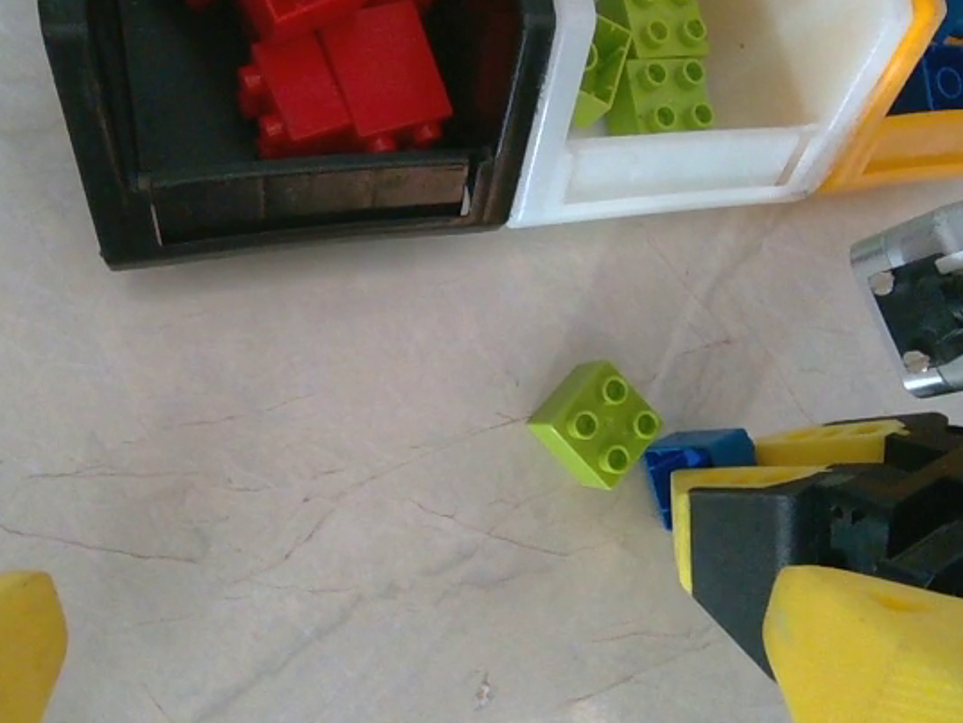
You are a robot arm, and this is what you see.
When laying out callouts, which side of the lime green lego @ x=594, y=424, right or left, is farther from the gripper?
Right
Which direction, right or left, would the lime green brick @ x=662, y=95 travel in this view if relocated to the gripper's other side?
Left
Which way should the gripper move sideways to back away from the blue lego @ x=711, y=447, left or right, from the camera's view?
Left
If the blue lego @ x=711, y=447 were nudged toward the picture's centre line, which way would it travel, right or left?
Left
